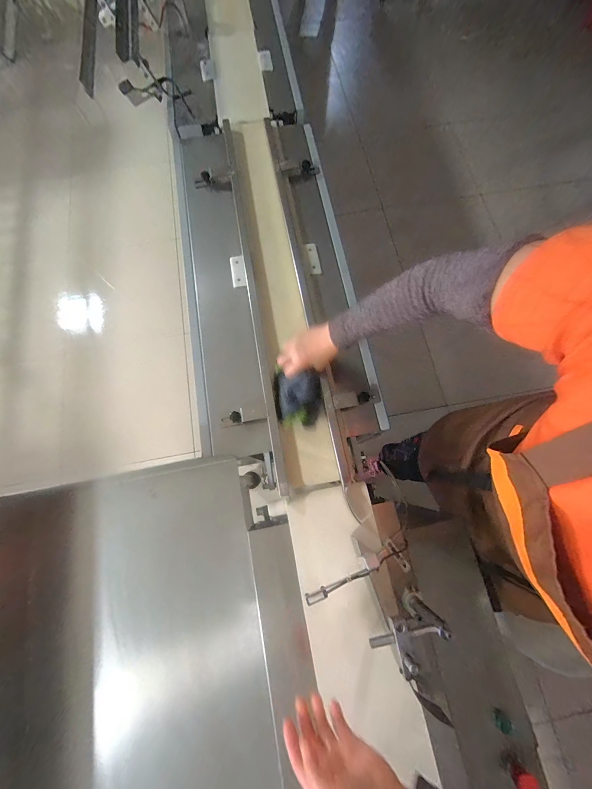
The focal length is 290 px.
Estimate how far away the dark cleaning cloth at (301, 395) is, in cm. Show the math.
Edge pixels: (305, 370), (306, 427)
Physical size ≈ 11.4 cm
Apparent size = √((306 - 305)² + (427 - 370)²) = 57 px
Depth = focal length × physical size / apparent size = 290 × 11.4 / 57 = 58.0 cm
